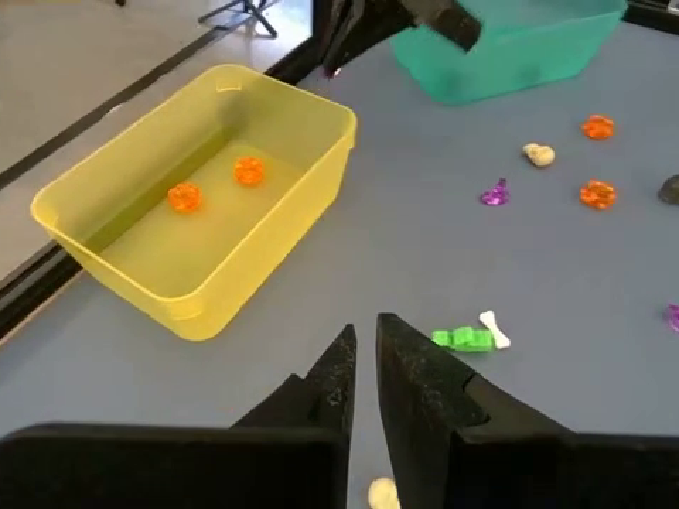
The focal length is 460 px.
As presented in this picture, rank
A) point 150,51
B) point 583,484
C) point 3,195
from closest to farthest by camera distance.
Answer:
point 583,484 < point 3,195 < point 150,51

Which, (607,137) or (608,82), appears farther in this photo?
(608,82)

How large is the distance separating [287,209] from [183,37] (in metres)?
2.189

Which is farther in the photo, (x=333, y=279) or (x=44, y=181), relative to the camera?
(x=44, y=181)

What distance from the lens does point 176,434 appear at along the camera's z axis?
0.112ft

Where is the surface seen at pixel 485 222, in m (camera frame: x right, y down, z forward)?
(0.109, -0.024, 0.352)

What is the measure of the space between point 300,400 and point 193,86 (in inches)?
12.58

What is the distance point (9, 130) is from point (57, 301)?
1.791 meters

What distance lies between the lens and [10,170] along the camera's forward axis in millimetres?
1516

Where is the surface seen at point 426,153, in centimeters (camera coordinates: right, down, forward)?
(7.3, -8.6, 39.5)

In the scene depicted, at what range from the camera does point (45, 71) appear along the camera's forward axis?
74.39 inches

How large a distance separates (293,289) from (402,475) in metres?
0.232

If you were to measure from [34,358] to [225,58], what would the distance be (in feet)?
6.545

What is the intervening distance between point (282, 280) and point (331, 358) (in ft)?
0.771

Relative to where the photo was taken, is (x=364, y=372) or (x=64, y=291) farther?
(x=64, y=291)

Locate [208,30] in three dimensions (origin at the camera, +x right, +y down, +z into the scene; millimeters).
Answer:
(-623, -1063, 2138)

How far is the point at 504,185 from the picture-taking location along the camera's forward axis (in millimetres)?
367

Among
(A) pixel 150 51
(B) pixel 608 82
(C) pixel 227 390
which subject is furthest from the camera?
(A) pixel 150 51

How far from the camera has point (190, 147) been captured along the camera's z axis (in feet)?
1.148

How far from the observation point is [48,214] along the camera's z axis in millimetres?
263

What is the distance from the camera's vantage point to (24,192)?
4.771 ft

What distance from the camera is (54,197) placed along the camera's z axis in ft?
0.869

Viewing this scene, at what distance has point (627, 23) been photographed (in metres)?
0.537
